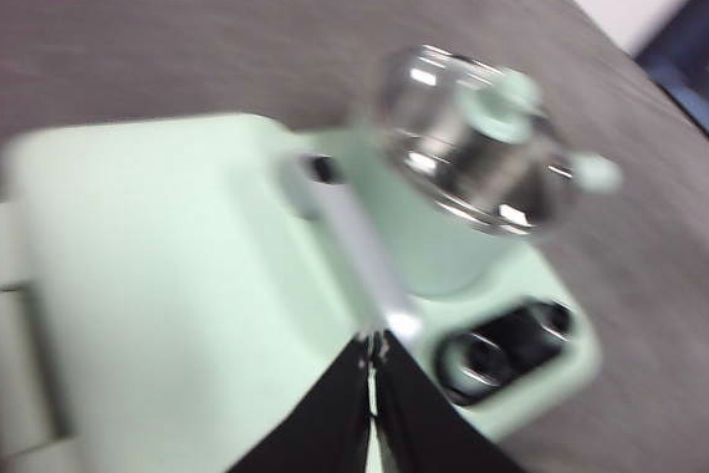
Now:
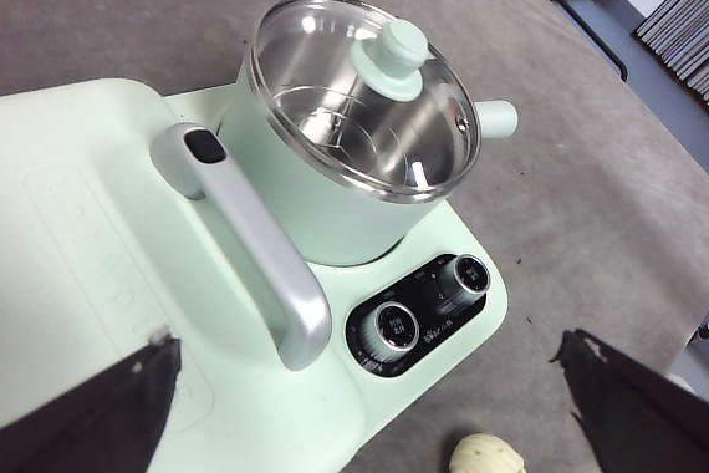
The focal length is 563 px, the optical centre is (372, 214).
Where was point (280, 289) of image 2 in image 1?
[380, 299]
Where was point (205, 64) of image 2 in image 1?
[320, 113]
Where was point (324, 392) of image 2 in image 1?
hidden
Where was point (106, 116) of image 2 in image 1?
[242, 143]
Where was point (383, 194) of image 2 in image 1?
[481, 225]
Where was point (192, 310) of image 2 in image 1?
[299, 312]
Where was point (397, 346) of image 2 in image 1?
[482, 378]
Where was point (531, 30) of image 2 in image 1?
[629, 104]
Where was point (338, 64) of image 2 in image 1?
[444, 115]
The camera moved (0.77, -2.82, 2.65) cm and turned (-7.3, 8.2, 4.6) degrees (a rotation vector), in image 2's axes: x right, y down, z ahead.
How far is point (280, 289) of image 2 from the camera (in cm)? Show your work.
In image 1: (380, 299)
Lens distortion: small
Without the rotation = (380, 299) rotated by (7.3, -8.2, -4.6) degrees = (303, 229)
Parallax in y = 229 - 289 = -60 px
Pixels from centre = 229 - 214 = 15 px
Depth = (focal length × move down - pixels from centre × move ahead) / parallax = (563 × (-2.82) - 15 × 2.65) / (-60) = (-1587.66 - 39.75) / (-60) = -1627.41 / (-60) = 27.1 cm
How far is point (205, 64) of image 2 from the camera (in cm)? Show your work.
In image 1: (320, 113)
Lens distortion: small
Without the rotation = (320, 113) rotated by (7.3, -8.2, -4.6) degrees = (223, 41)
Parallax in y = 41 - 64 = -23 px
Pixels from centre = 41 - 214 = -173 px
Depth = (focal length × move down - pixels from centre × move ahead) / parallax = (563 × (-2.82) - (-173) × 2.65) / (-23) = (-1587.66 - (-458.45)) / (-23) = -1129.21 / (-23) = 49.1 cm
